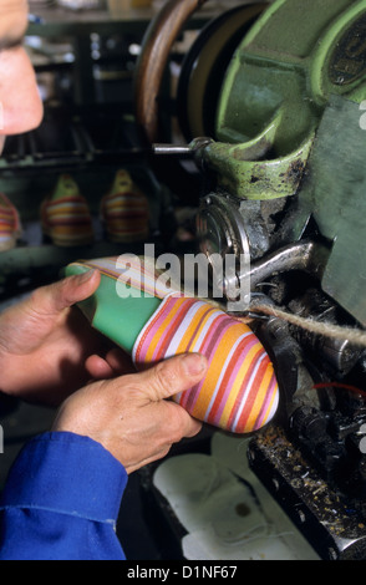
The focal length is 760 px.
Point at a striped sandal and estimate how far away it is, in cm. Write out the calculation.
Position in the image: (178, 334)
Edges: (81, 262), (273, 413)
Apparent size = sqrt((273 - 81)^2 + (413 - 262)^2) = 244 px
Actual size: about 21.5 cm
Depth = focal length * actual size / apparent size = 760 * 21.5 / 244 = 67.0 cm
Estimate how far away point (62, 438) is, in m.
0.639
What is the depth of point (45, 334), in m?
0.831
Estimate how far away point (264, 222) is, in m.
0.691
